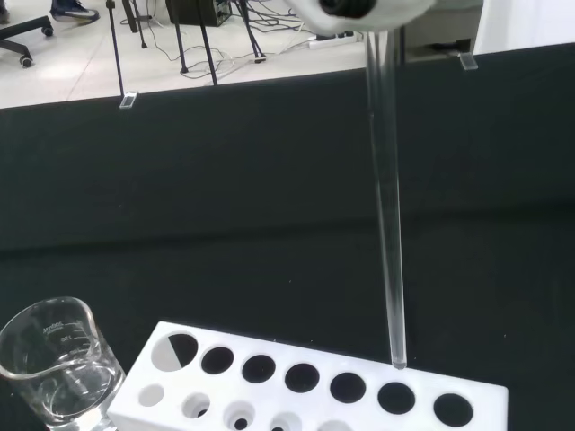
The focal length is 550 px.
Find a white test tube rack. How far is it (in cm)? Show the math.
Location: (296, 386)
Opposite edges: (128, 376), (447, 376)
Span in the image = 447 − 128 = 319 px
Actual span ≈ 19.9 cm
Depth = focal length × actual span / span in the image = 550 × 19.9 / 319 = 34.3 cm
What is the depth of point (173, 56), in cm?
270.7
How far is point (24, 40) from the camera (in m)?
3.08
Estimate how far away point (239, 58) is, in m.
2.59
